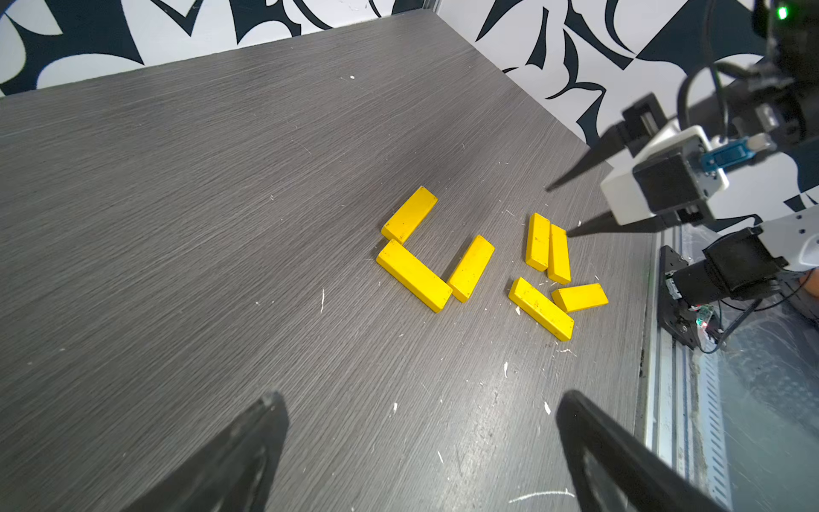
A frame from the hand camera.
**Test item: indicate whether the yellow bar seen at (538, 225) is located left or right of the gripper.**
To line up with the yellow bar seen at (538, 225), the gripper must shift right.

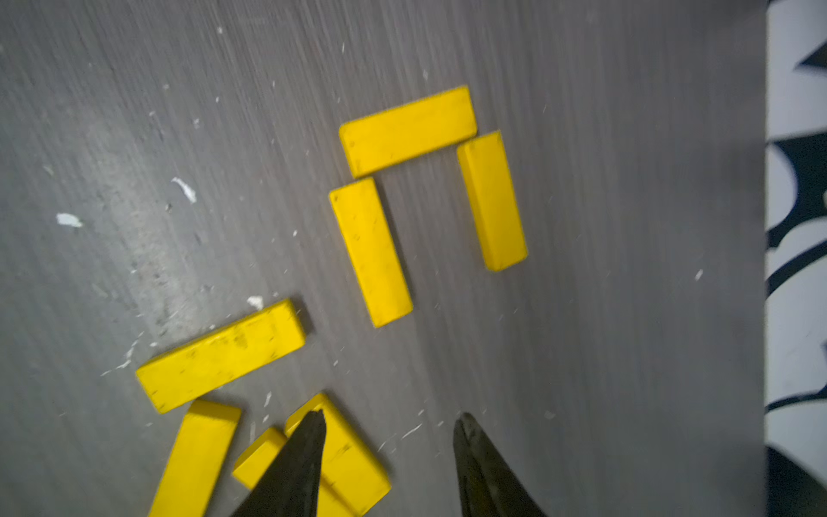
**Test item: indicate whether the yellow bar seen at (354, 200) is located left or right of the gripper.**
To line up with the yellow bar seen at (354, 200), the gripper must shift left.

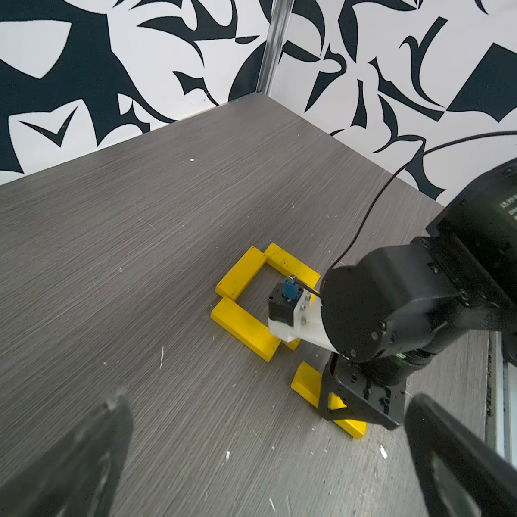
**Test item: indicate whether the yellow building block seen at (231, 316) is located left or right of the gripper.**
To line up with the yellow building block seen at (231, 316), the gripper must shift left.

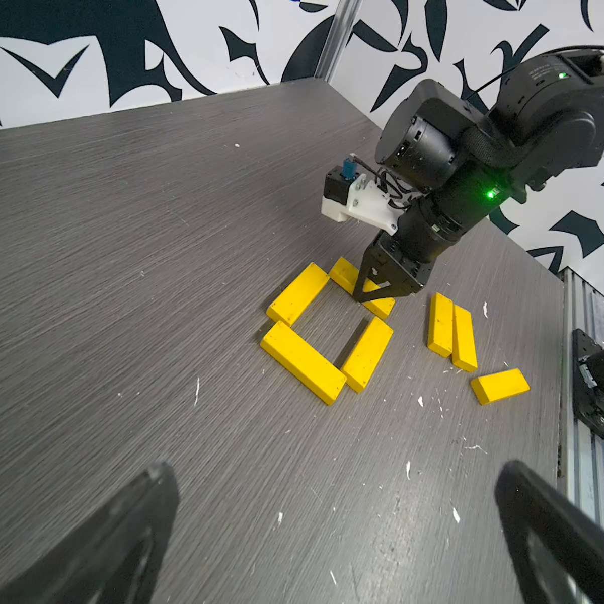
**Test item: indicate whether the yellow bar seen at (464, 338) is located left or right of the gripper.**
To line up with the yellow bar seen at (464, 338), the gripper must shift right.

